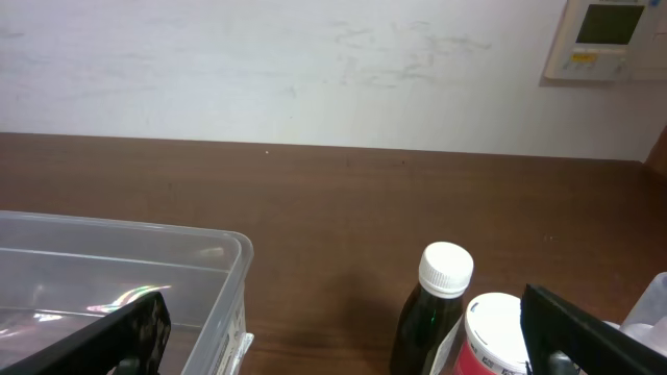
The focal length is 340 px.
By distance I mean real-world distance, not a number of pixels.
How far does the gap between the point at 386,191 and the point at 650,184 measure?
1.447ft

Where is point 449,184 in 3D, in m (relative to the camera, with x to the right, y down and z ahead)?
(0.182, -0.002, 0.516)

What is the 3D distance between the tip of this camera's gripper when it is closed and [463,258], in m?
0.13

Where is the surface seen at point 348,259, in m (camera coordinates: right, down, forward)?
(0.019, 0.079, 0.361)

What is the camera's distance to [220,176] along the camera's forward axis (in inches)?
20.10

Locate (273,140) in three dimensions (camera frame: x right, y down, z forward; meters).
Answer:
(-0.106, -0.086, 0.630)

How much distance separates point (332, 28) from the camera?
21.36 inches

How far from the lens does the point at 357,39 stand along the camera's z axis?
549 mm

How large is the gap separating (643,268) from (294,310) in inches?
14.89

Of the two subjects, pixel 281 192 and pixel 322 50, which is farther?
pixel 322 50

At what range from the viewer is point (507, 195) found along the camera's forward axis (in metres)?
0.49

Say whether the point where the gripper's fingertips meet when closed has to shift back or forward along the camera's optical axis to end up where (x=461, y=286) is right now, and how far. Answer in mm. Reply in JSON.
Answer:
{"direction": "forward", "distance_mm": 101}

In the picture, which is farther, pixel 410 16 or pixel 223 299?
pixel 410 16

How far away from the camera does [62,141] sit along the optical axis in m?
0.61

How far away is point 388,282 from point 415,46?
1.314 feet

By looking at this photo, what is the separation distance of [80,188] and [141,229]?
0.32 meters

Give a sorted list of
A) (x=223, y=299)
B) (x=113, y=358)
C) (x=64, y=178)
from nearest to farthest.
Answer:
(x=113, y=358)
(x=223, y=299)
(x=64, y=178)

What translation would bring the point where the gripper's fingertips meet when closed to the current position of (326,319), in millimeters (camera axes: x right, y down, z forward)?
(-3, 81, 198)

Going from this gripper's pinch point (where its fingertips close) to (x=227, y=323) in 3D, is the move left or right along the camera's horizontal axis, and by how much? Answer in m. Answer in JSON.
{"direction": "left", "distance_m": 0.054}

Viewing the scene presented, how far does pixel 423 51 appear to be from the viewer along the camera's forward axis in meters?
0.56

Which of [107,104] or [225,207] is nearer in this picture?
[225,207]

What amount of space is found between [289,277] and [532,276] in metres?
0.25

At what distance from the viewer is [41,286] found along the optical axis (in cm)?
26.2

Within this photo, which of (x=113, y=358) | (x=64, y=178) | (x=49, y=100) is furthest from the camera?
(x=49, y=100)

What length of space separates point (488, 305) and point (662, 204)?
1.745 feet

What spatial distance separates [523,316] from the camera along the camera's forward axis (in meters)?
0.08

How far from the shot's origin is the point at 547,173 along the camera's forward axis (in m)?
0.56
